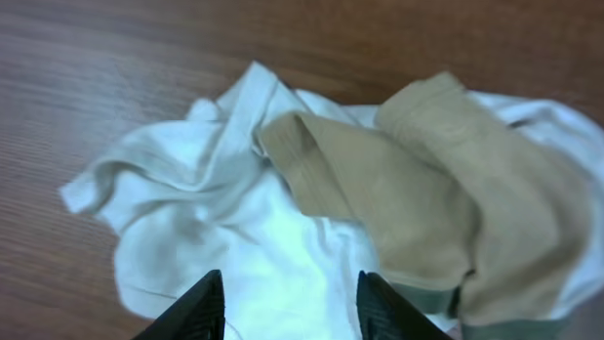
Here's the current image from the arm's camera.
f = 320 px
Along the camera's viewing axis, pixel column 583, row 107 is 17.9 cm out.
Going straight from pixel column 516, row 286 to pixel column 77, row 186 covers 21.3 cm.
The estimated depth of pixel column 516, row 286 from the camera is 13.1 cm.
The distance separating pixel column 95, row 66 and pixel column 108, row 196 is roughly 9.3 cm.
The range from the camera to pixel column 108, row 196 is 15.7 cm.
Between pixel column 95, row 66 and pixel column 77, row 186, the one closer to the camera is pixel column 77, row 186.
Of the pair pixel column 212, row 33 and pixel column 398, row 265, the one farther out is pixel column 212, row 33.
